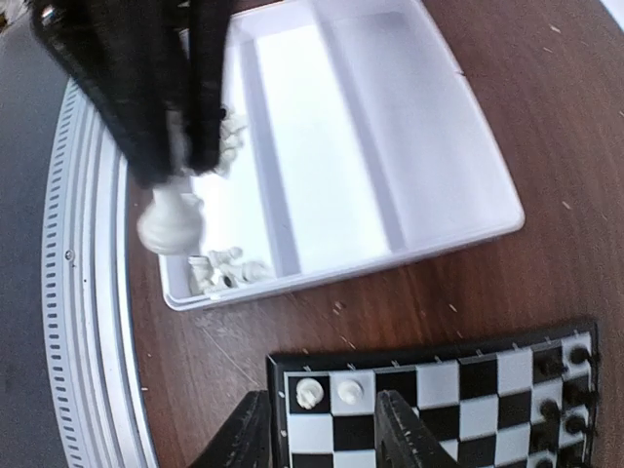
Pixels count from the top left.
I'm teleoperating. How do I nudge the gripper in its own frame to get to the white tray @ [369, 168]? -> 1.6 inches right, 1.1 inches up, 8.0 inches forward
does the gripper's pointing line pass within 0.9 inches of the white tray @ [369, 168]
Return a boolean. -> False
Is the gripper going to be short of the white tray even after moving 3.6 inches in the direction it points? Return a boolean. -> True
